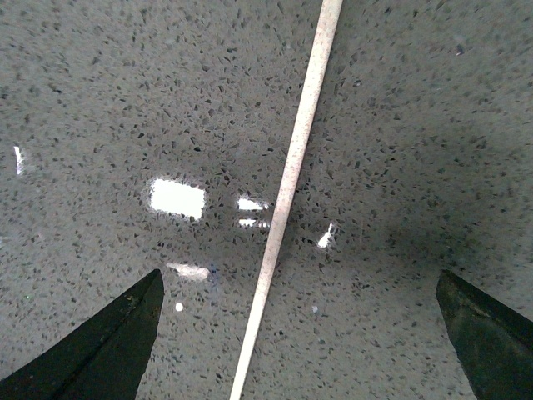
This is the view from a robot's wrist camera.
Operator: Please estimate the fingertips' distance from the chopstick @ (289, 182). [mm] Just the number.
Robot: 50
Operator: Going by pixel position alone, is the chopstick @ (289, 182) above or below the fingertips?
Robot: above
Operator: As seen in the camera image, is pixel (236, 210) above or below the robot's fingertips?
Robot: above
